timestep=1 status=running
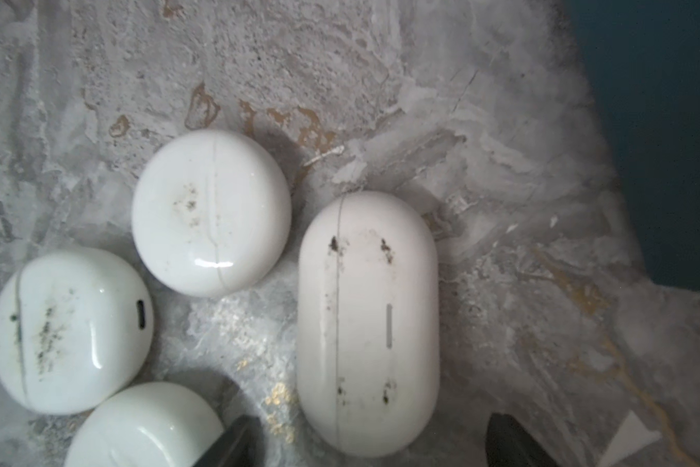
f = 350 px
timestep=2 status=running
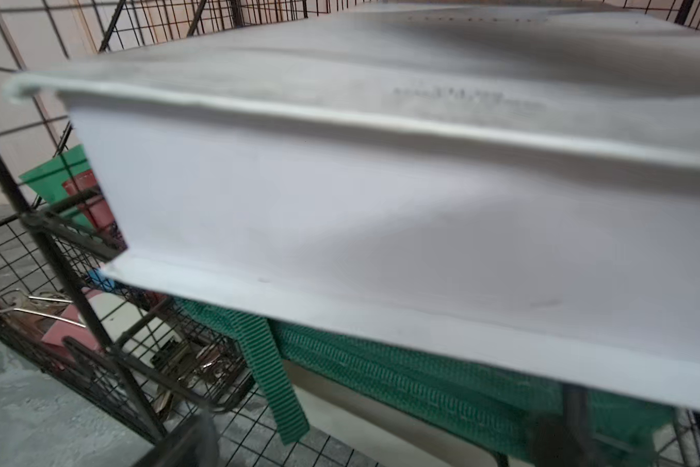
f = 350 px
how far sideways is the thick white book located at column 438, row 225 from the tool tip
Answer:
1.1 cm to the right
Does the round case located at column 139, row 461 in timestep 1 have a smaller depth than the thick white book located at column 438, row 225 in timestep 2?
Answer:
no
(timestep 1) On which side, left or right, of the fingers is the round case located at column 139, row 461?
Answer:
left
